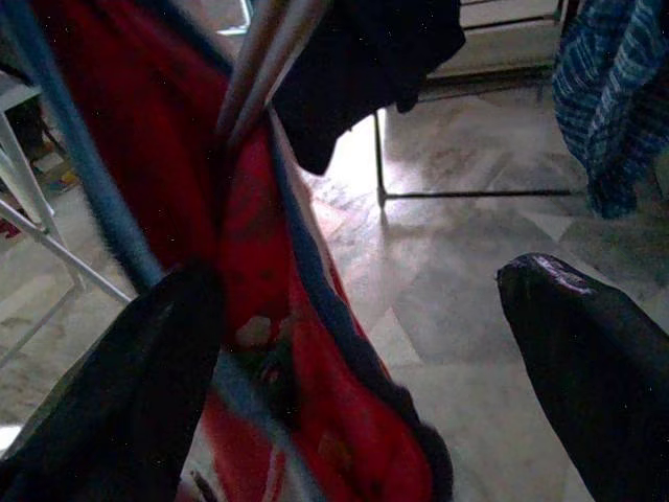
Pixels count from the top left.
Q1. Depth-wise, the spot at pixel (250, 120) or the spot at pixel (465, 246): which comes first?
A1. the spot at pixel (250, 120)

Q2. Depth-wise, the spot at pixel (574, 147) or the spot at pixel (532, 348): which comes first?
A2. the spot at pixel (532, 348)

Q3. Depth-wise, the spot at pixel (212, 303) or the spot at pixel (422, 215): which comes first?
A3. the spot at pixel (212, 303)

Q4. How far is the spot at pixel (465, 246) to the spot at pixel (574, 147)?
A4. 43.8 centimetres

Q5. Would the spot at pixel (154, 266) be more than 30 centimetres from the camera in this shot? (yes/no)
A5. no

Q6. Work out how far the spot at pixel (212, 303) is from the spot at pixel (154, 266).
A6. 2.6 centimetres

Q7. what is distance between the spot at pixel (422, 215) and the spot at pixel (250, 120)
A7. 106.2 centimetres

